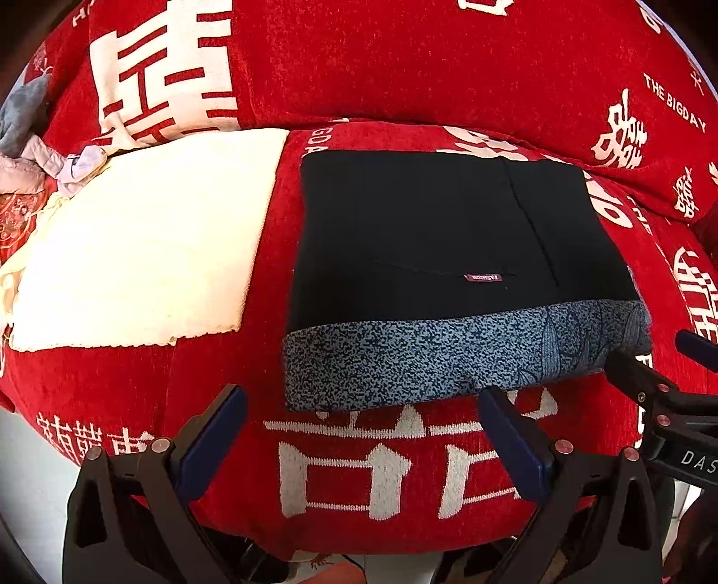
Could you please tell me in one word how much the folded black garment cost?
Unknown
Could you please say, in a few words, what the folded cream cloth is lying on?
On the red patterned fabric
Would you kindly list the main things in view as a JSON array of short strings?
["folded black garment with a patterned band", "folded cream cloth", "red fabric with pale characters", "gripper jaws", "crumpled cloth items"]
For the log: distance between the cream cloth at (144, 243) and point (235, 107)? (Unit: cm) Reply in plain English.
26.4 centimeters
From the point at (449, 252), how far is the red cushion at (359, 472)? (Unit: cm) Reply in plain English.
14.4 centimeters or so.
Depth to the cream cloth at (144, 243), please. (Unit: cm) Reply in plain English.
That's 23.1 centimeters.
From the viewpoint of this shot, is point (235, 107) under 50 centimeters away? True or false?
True.
